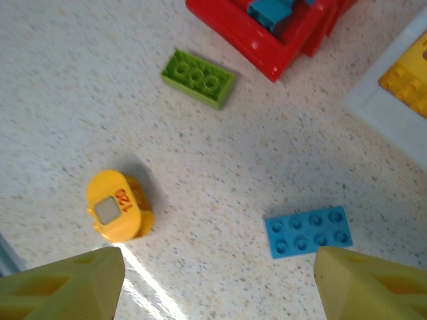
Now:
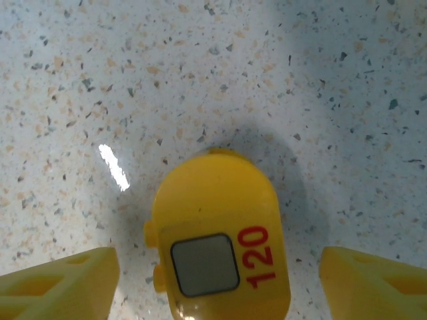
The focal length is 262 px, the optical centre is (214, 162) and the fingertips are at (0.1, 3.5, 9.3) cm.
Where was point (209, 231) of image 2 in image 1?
[105, 196]
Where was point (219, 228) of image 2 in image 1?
[108, 194]
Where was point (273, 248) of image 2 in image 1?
[128, 195]
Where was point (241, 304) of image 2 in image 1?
[123, 220]
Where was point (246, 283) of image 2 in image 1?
[123, 211]
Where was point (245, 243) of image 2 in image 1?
[118, 196]
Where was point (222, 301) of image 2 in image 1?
[116, 222]
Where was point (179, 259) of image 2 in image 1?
[98, 211]
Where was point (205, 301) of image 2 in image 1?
[111, 224]
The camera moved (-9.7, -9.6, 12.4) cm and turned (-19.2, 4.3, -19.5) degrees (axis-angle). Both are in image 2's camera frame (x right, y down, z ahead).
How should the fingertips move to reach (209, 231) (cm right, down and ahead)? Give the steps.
Same point in image 1: (105, 196)
Lens distortion: small
With the camera's turn undone = (105, 196) rotated by (19.2, -4.3, 19.5) degrees = (87, 63)
Disparity in y = 63 − 231 = -168 px
Pixels from centre = 63 − 162 = -99 px
Depth = (focal length × move down − pixels from centre × move ahead) ÷ disparity = (262 × (-9.6) − (-99) × 12.4) ÷ (-168) = (-2515.2 − (-1227.6)) ÷ (-168) = -1287.6 ÷ (-168) = 7.7 cm
Right of the camera = (x − centre x) × depth ÷ focal length = (209 − 214) × 7.7 ÷ 262 = -0.1 cm
Down from the camera = (y − centre y) × depth ÷ focal length = (231 − 162) × 7.7 ÷ 262 = 2.0 cm
Offset = (right, down, depth) − fingertips = (-0.1, 2.0, 7.7) − (0.1, 3.5, 9.3) = (-0.2, -1.5, -1.6) cm
Would the fingertips close on that exact spot? no
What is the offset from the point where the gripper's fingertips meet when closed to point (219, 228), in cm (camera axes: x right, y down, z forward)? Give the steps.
Same point in image 1: (108, 194)
Lens distortion: small
With the camera's turn undone = (108, 194) rotated by (19.2, -4.3, 19.5) degrees = (90, 62)
Disparity in y = 62 − 228 = -166 px
Pixels from centre = 62 − 162 = -100 px
Depth = (focal length × move down − pixels from centre × move ahead) ÷ disparity = (262 × (-9.6) − (-100) × 12.4) ÷ (-166) = (-2515.2 − (-1240)) ÷ (-166) = -1275.2 ÷ (-166) = 7.7 cm
Right of the camera = (x − centre x) × depth ÷ focal length = (219 − 214) × 7.7 ÷ 262 = 0.1 cm
Down from the camera = (y − centre y) × depth ÷ focal length = (228 − 162) × 7.7 ÷ 262 = 1.9 cm
Offset = (right, down, depth) − fingertips = (0.1, 1.9, 7.7) − (0.1, 3.5, 9.3) = (0.0, -1.6, -1.6) cm
Would the fingertips close on that exact spot? no
